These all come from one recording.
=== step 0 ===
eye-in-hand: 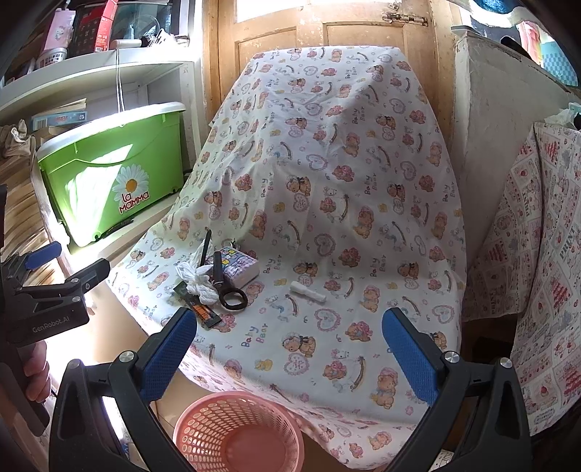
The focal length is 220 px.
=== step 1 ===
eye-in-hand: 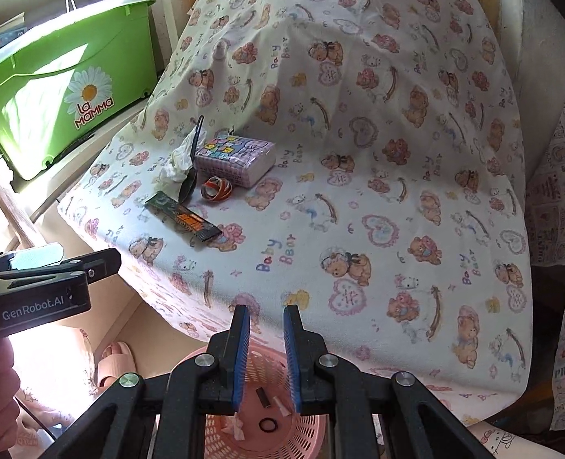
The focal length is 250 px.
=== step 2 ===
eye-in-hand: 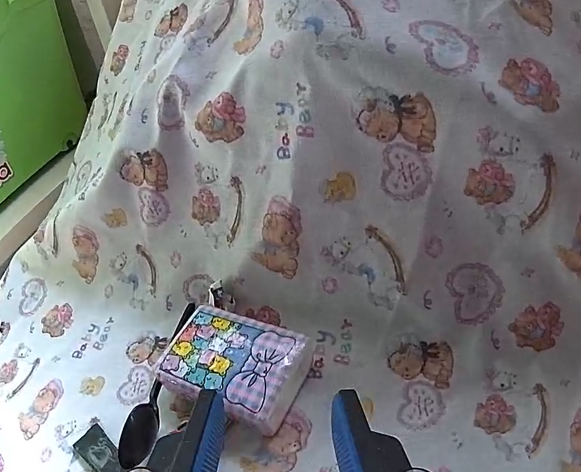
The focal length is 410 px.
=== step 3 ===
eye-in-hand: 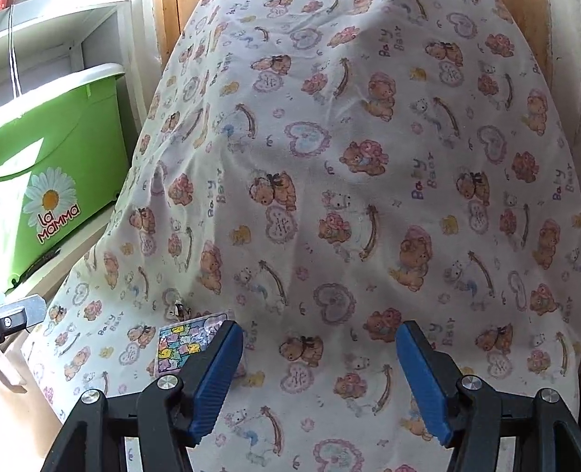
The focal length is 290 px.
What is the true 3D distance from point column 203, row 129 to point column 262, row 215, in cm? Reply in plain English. They're about 11.0 cm apart.
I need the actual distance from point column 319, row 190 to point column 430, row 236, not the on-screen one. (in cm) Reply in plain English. Roughly 8.4 cm.
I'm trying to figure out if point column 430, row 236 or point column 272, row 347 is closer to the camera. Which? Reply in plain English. Point column 430, row 236 is closer to the camera.
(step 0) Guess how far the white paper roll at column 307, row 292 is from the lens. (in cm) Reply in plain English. Roughly 29.6 cm from the viewpoint.
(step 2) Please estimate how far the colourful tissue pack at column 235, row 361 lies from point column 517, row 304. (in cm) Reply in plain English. It comes to 15.4 cm.
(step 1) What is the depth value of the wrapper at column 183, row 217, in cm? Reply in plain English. It's 20.8 cm away.
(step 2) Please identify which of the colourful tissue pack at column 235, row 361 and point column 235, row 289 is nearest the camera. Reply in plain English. The colourful tissue pack at column 235, row 361 sits closer.
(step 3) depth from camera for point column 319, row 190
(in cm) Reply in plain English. Estimated at 19.2 cm.
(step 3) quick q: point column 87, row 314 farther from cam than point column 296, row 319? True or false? true
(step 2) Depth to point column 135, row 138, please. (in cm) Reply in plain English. Its depth is about 25.2 cm.
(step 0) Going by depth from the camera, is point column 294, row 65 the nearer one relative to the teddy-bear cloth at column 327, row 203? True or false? false
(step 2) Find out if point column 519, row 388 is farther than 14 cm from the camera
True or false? true
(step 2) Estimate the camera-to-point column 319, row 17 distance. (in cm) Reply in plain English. Roughly 18.1 cm from the viewpoint.
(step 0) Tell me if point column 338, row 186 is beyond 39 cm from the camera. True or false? false
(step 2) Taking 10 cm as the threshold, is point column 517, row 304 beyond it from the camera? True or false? true
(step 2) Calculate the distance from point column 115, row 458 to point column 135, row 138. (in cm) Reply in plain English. ~19.8 cm
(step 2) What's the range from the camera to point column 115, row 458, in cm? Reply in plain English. Close to 18.6 cm.
